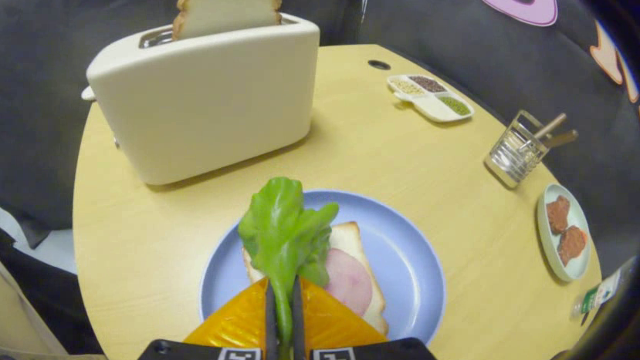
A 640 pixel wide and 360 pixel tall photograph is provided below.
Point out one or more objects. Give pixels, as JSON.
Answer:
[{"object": "greens", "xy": [285, 235]}]

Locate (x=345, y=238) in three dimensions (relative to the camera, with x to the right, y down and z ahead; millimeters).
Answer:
(22, 56, 207)

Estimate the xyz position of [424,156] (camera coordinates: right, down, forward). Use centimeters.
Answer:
(15.1, -3.8, 34.3)

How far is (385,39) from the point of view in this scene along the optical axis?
2.222 feet

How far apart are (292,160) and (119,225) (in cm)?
22.1

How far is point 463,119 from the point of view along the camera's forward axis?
1.420 feet

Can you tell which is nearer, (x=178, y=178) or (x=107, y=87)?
(x=107, y=87)

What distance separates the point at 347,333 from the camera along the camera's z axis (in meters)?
0.08

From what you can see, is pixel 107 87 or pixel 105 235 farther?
pixel 105 235

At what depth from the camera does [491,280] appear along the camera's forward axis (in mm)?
223

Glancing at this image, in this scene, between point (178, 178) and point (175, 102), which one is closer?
point (175, 102)

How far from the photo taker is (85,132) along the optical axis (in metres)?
0.28

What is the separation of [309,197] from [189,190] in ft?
0.44

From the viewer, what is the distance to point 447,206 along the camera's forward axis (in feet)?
0.94

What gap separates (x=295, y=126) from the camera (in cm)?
27.7

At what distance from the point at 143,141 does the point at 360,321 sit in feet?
0.73

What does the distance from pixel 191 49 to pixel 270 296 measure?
0.19 meters

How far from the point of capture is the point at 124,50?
0.448ft
